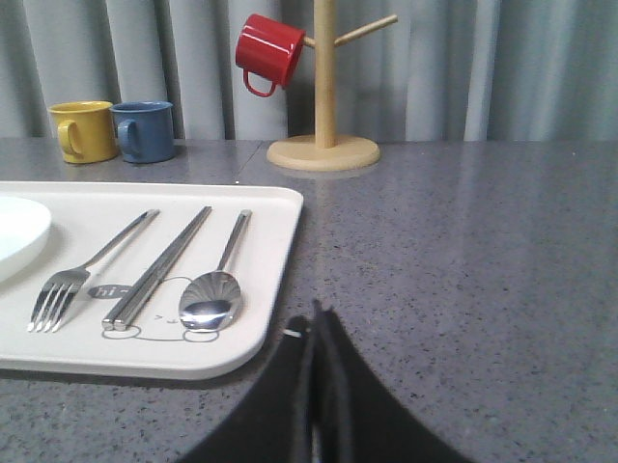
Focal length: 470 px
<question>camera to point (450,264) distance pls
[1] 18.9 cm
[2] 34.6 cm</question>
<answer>2</answer>
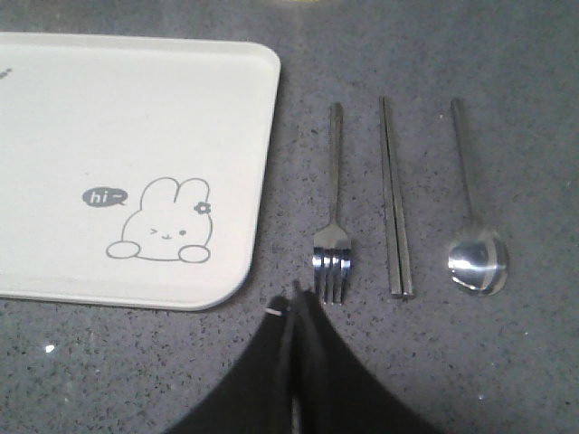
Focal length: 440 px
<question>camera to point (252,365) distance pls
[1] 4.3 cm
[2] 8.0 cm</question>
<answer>2</answer>
